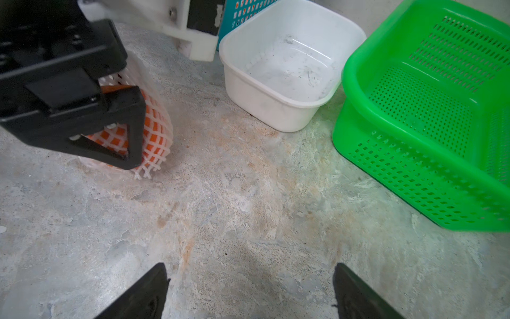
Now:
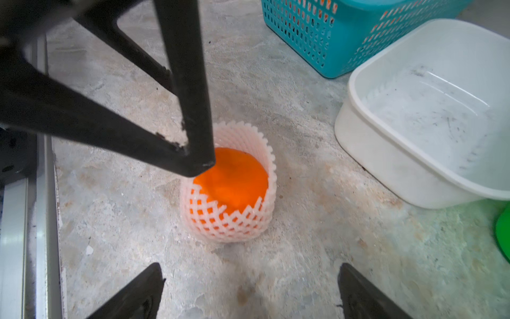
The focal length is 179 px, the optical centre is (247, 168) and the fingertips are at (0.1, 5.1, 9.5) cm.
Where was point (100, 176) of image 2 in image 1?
[0, 165]
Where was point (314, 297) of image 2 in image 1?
[218, 207]
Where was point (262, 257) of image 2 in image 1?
[176, 192]
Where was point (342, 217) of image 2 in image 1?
[236, 151]
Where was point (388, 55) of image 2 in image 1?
[251, 26]
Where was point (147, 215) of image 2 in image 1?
[62, 186]
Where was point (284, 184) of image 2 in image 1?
[190, 137]
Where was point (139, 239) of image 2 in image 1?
[57, 207]
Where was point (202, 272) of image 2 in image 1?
[124, 215]
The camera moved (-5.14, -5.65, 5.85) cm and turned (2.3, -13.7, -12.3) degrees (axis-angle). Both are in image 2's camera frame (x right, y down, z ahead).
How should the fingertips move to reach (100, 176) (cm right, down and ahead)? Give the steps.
Same point in image 1: (0, 165)
Lens distortion: small
Without the rotation = (0, 165) rotated by (-2.3, 13.7, 12.3) degrees = (99, 136)
Disparity in y = 136 - 176 = -40 px
Pixels from centre = 136 - 168 = -32 px
Depth = (focal length * move down - pixels from centre * move ahead) / disparity = (179 * (-5.65) - (-32) * 5.85) / (-40) = (-1011.35 - (-187.2)) / (-40) = -824.15 / (-40) = 20.6 cm
Right of the camera = (x - centre x) * depth / focal length = (100 - 247) * 20.6 / 179 = -16.9 cm
Down from the camera = (y - centre y) * depth / focal length = (176 - 168) * 20.6 / 179 = 0.9 cm
From the fingertips = (right, down, depth) - fingertips = (-16.9, 0.9, 20.6) - (0.1, 5.1, 9.5) = (-17.0, -4.2, 11.1) cm
Between the fingers? no
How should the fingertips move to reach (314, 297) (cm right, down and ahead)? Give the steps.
Same point in image 1: (218, 207)
Lens distortion: small
Without the rotation = (218, 207) rotated by (-2.3, 13.7, 12.3) degrees = (252, 211)
Disparity in y = 211 - 297 = -86 px
Pixels from centre = 211 - 168 = 43 px
Depth = (focal length * move down - pixels from centre * move ahead) / disparity = (179 * (-5.65) - 43 * 5.85) / (-86) = (-1011.35 - 251.55) / (-86) = -1262.9 / (-86) = 14.7 cm
Right of the camera ≈ 5.5 cm
Down from the camera ≈ 9.8 cm
From the fingertips = (right, down, depth) - fingertips = (5.5, 9.8, 14.7) - (0.1, 5.1, 9.5) = (5.4, 4.7, 5.2) cm
Between the fingers? no
